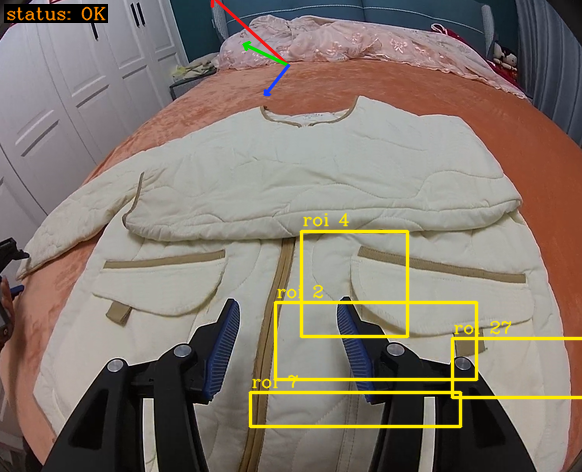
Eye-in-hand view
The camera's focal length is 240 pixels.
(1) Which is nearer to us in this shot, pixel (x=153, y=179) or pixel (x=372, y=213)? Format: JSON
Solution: {"value": "pixel (x=372, y=213)"}
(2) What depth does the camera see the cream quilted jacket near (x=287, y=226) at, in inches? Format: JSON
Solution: {"value_in": 7.8}
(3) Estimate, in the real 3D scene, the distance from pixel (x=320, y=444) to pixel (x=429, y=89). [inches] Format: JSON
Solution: {"value_in": 31.0}
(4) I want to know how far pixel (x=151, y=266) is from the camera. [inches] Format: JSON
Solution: {"value_in": 7.6}
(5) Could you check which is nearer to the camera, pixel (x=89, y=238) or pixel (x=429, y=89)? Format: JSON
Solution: {"value": "pixel (x=89, y=238)"}
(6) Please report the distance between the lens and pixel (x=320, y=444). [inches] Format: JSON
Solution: {"value_in": 3.5}
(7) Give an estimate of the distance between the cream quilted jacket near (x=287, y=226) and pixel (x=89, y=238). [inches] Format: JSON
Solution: {"value_in": 11.8}
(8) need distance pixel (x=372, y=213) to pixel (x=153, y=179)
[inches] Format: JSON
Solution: {"value_in": 10.7}
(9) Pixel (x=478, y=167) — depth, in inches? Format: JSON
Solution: {"value_in": 8.1}
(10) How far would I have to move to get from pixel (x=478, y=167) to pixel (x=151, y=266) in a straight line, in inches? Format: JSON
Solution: {"value_in": 14.3}
